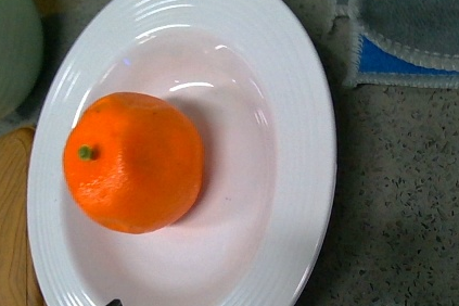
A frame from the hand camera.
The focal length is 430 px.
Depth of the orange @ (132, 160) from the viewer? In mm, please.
203 mm
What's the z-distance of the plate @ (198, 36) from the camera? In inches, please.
9.4 in
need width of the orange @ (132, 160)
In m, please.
0.070 m
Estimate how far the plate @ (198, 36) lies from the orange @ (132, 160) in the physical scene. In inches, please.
3.3 in
